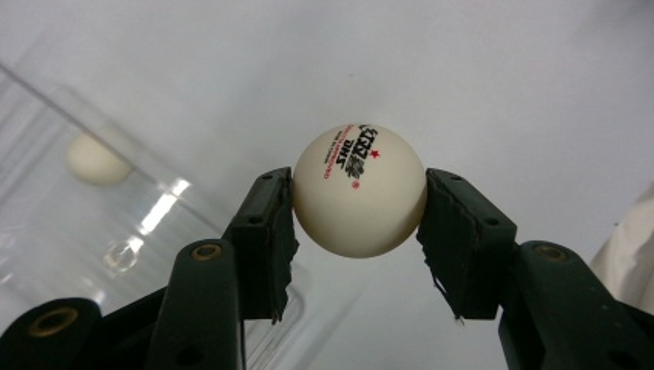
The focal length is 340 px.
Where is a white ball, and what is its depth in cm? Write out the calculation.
Position in the image: (99, 167)
Opposite edges: (83, 181), (106, 148)
Span in pixels = √((106 - 83)² + (181 - 148)²) = 40 px
Actual span ≈ 2.8 cm
Distance = focal length × actual span / span in pixels = 340 × 2.8 / 40 = 23.8 cm
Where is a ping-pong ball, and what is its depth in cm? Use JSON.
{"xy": [360, 181], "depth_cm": 7.9}
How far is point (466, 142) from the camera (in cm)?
25.7
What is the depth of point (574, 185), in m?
0.256
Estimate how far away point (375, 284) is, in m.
0.253
